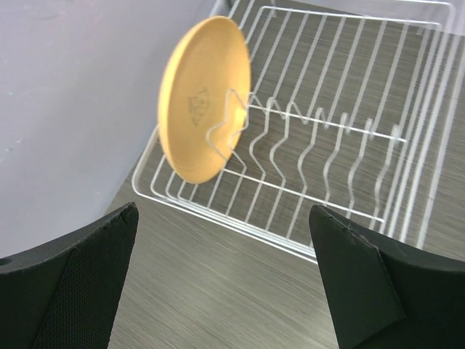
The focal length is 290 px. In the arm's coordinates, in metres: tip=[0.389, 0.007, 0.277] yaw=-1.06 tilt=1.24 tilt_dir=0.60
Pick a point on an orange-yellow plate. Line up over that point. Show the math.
Orange-yellow plate: pixel (208, 63)
Going straight down, the gripper lands at: (273, 254)
Offset right in the image ≈ -0.053 m
Offset up in the image ≈ 0.210 m
Image right, in the arm's axes = (cos(yaw), sin(yaw)) = (cos(-1.06), sin(-1.06)) = (0.489, -0.872)
Image up, in the arm's axes = (-sin(yaw), cos(yaw)) = (0.872, 0.489)
Move = offset right × image right + offset up × image up = -0.053 × (0.489, -0.872) + 0.210 × (0.872, 0.489) = (0.157, 0.149) m
New position = tip + move = (0.389, 0.007) + (0.157, 0.149) = (0.546, 0.156) m
Distance to move = √(0.157² + 0.149²) = 0.216 m
Lined up before moving (within 0.02 m)? 0.216 ≥ 0.02, so no
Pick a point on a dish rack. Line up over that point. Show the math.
Dish rack: pixel (352, 92)
Going straight down, the gripper lands at: (273, 254)
Offset right in the image ≈ 0.131 m
Offset up in the image ≈ 0.228 m
Image right, in the arm's axes = (cos(yaw), sin(yaw)) = (cos(-1.06), sin(-1.06)) = (0.489, -0.872)
Image up, in the arm's axes = (-sin(yaw), cos(yaw)) = (0.872, 0.489)
Move = offset right × image right + offset up × image up = 0.131 × (0.489, -0.872) + 0.228 × (0.872, 0.489) = (0.263, -0.003) m
New position = tip + move = (0.389, 0.007) + (0.263, -0.003) = (0.652, 0.004) m
Distance to move = √(0.263² + (-0.003)²) = 0.263 m
Lined up before moving (within 0.02 m)? 0.263 ≥ 0.02, so no
